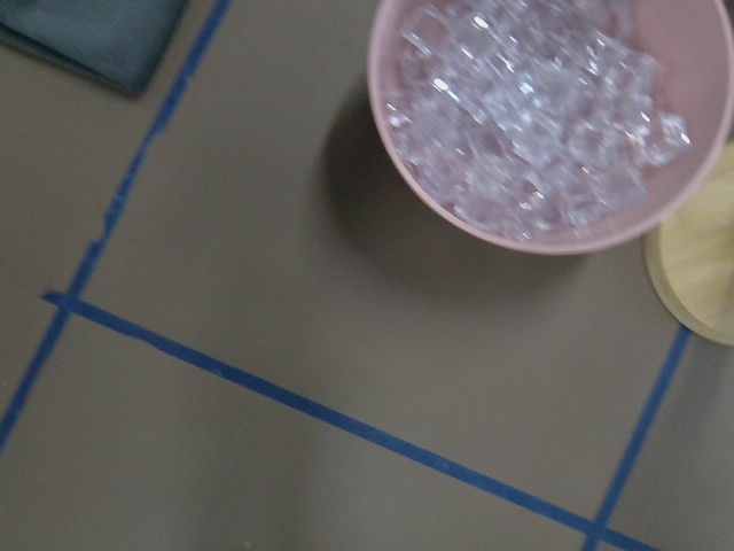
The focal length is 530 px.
1. How far is pixel (126, 23) from me, looking through this camera (cm)? Just the number.
35.4
2. Are the camera and pixel (204, 176) less than 50 cm apart?
Yes.
3. Depth reading at pixel (368, 180) (cm)? Just the number.
37.3
4. Need depth of pixel (143, 296) from the camera. [cm] Just the number.
36.2
5. Tell me the distance from the camera to pixel (642, 44). [cm] Just the number.
33.8
